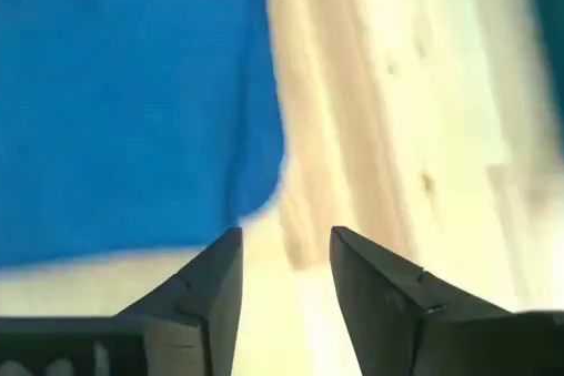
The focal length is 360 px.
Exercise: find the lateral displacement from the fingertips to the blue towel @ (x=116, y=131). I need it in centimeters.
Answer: left 7.2
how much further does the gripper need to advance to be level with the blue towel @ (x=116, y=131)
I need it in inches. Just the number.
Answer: 2.6
